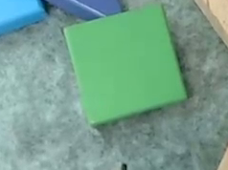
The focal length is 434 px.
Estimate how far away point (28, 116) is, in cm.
14.6
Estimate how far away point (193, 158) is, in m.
0.143
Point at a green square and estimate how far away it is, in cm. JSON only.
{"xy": [124, 64], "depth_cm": 13.1}
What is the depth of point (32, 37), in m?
0.150
